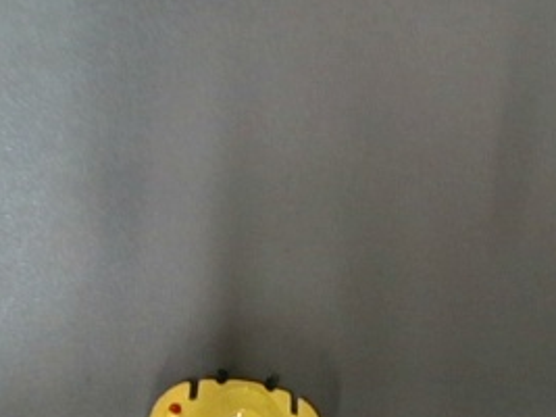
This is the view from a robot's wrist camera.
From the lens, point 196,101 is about 19.1cm away.
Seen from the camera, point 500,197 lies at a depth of 20.0cm.
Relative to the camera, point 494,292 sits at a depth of 20.1cm.
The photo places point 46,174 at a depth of 18.8cm.
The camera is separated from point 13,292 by 18.8cm.
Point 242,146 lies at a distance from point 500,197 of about 6.5cm.
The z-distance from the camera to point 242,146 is 19.2cm.
